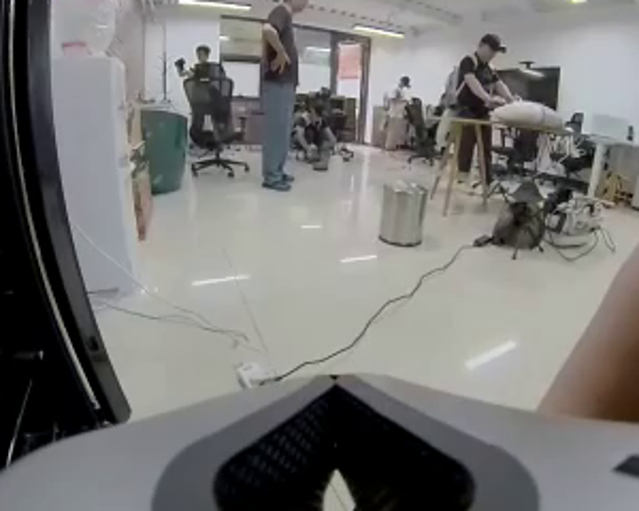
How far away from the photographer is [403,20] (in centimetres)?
403.0

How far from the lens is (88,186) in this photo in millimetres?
944

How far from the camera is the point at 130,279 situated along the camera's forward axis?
1.156 metres

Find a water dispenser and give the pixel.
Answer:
[90,109]

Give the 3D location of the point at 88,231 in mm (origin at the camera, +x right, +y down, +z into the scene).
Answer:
(-818, -69, 1002)

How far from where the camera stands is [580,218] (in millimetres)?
2001

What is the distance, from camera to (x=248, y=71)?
4.037 metres

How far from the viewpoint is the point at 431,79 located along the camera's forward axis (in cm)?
424.1

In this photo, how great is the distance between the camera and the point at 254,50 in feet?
13.080

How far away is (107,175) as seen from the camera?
0.966 meters

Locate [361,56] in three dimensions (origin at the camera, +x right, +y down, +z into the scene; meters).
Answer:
(0.606, -2.884, 4.124)
